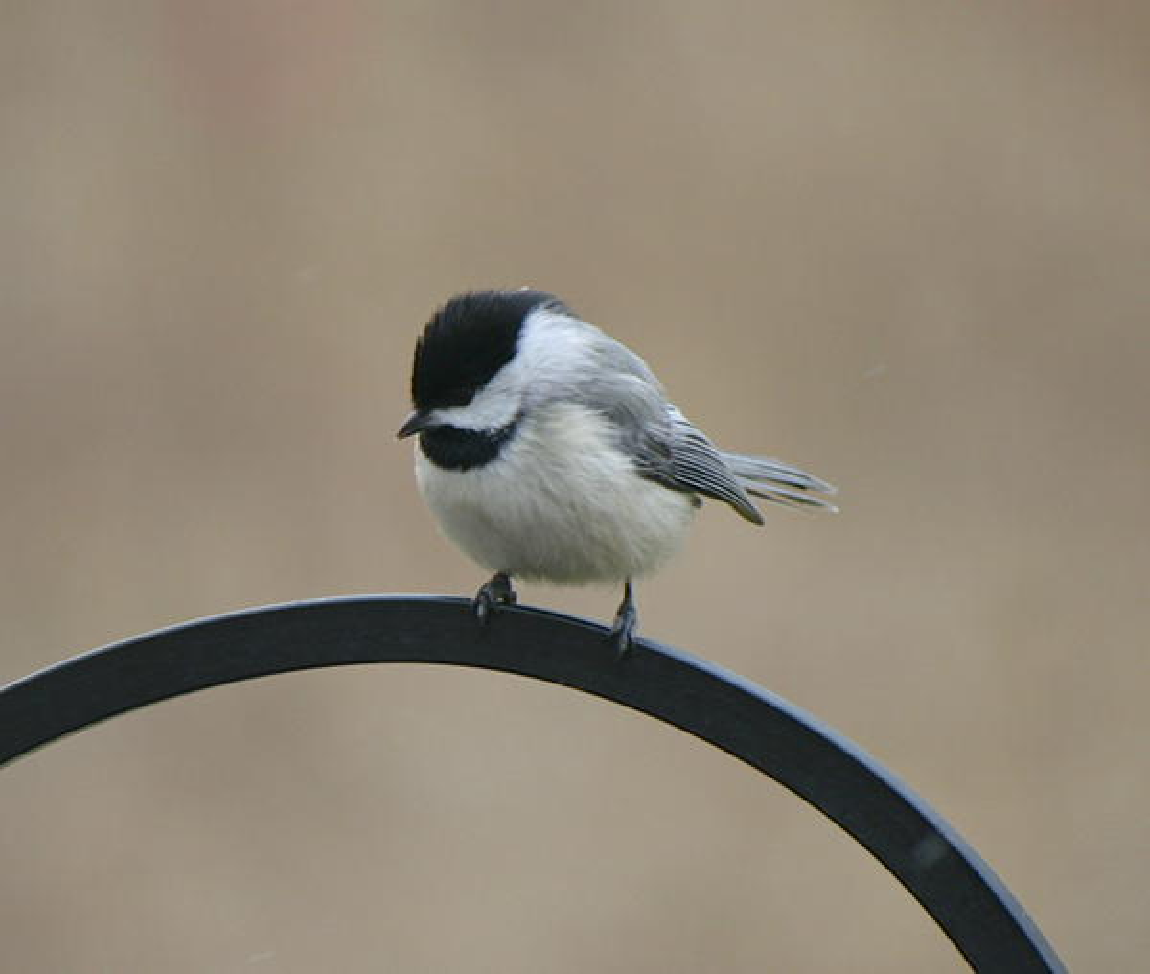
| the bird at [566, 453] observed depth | 39.5 centimetres. |
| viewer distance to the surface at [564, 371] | 40.5 centimetres. |
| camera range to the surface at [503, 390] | 38.8 centimetres. |
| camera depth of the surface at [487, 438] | 39.1 centimetres. |
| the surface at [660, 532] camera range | 41.8 centimetres. |
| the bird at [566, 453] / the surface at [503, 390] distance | 1.9 centimetres. |
